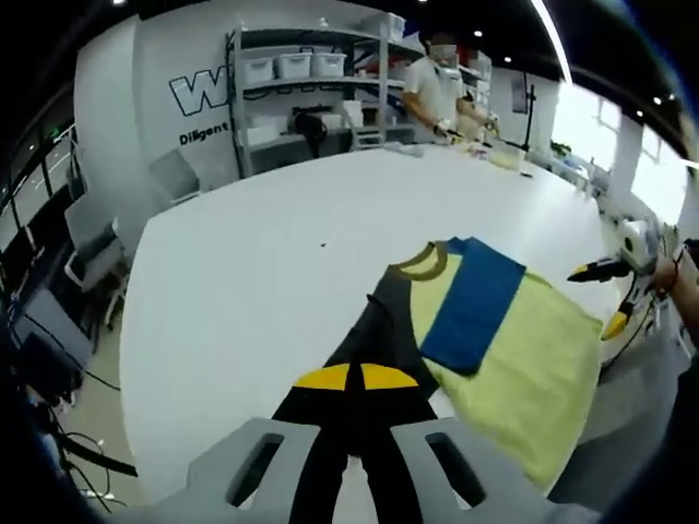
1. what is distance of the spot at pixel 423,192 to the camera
Maybe 0.676m.
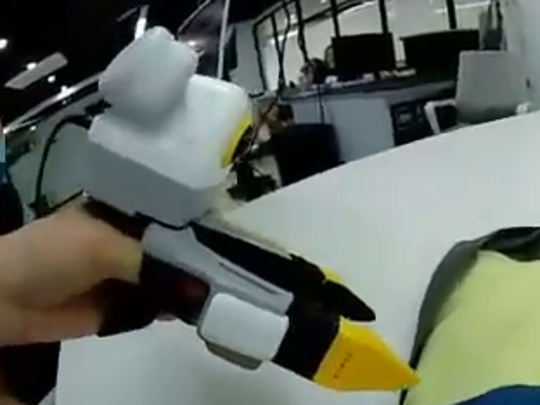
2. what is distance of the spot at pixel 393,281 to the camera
Maybe 0.273m.
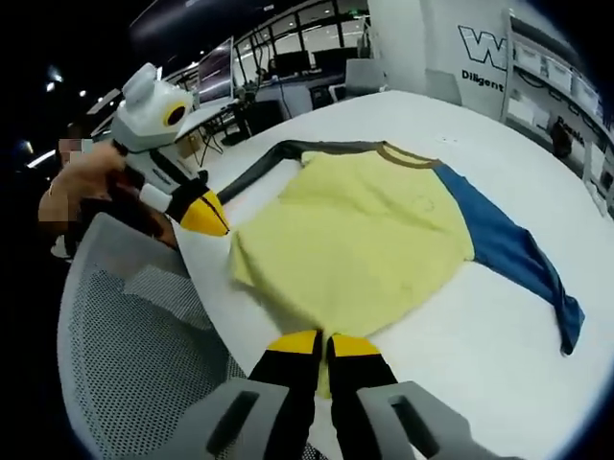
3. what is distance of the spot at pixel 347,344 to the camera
Maybe 0.093m.
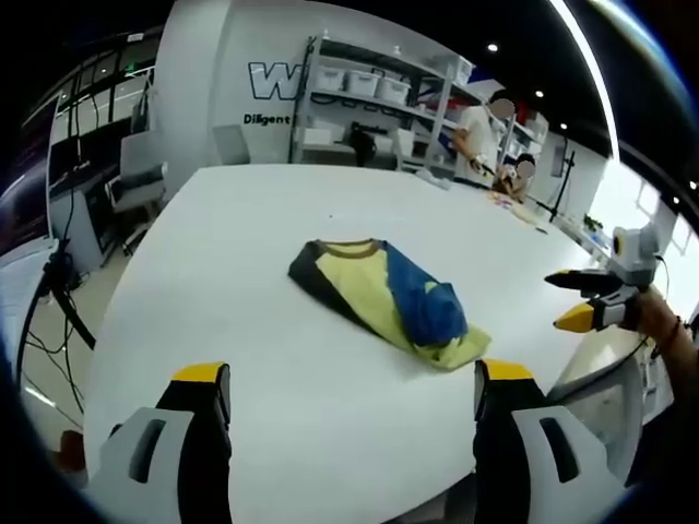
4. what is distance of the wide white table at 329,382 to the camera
Maybe 0.241m.
